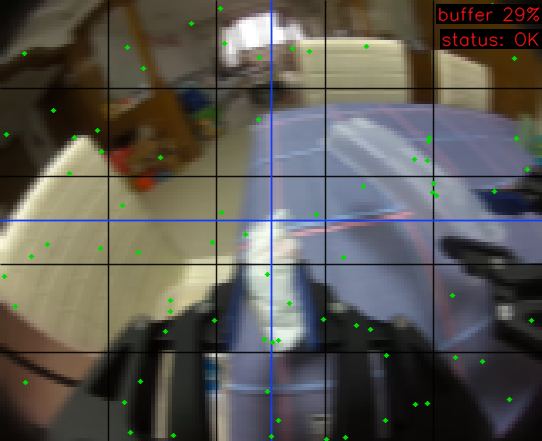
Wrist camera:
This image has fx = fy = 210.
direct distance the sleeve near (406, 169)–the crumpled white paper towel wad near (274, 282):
4 in.
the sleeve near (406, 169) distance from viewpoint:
5 in.
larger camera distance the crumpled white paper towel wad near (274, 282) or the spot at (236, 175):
The spot at (236, 175).
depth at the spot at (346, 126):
6 in.
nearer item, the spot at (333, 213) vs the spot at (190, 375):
The spot at (190, 375).
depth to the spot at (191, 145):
83 in.
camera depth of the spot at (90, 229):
12 in.
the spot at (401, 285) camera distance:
7 in.
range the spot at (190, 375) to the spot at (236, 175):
71 in.
